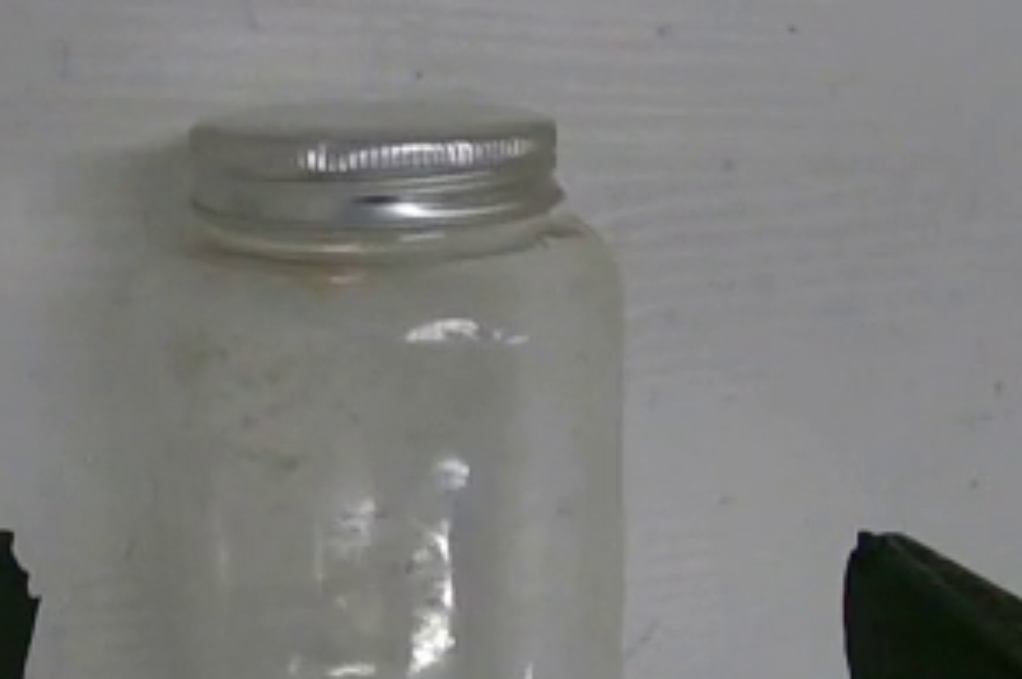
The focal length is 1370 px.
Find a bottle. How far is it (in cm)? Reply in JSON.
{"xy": [299, 512], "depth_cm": 22.3}
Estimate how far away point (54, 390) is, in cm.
22.7
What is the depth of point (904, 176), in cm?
26.1
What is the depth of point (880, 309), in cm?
26.8
